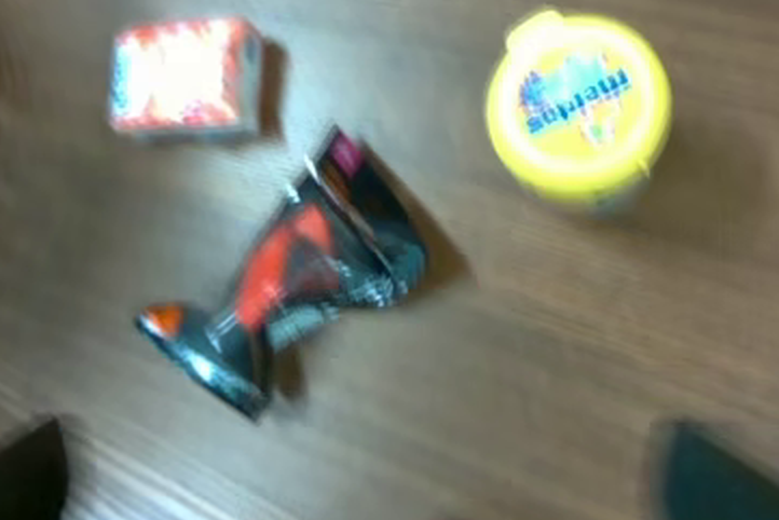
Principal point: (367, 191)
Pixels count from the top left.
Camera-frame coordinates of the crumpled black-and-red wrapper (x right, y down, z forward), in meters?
(-0.034, 0.035, 0.308)

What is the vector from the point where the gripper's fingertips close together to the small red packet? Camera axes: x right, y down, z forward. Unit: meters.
(-0.087, -0.089, 0.241)

